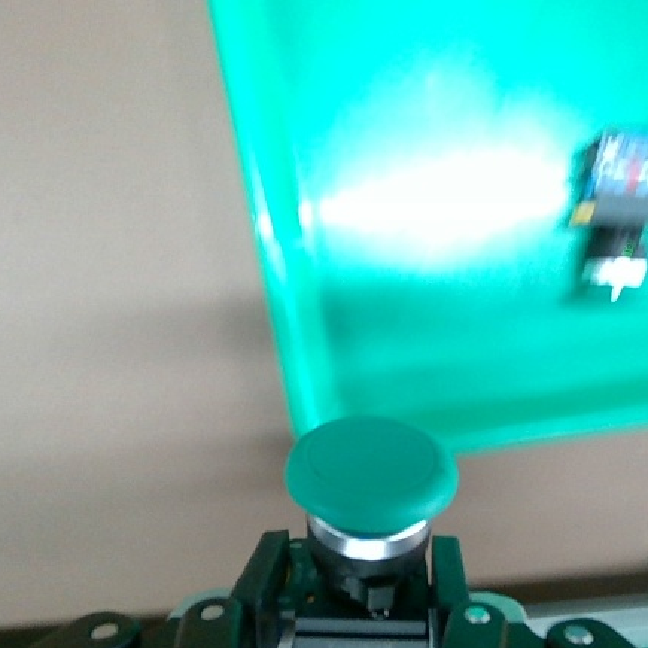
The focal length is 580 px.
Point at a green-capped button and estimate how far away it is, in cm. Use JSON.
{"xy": [370, 475], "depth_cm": 12.5}
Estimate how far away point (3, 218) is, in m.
0.294
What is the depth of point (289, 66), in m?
0.280
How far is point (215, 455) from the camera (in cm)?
31.7
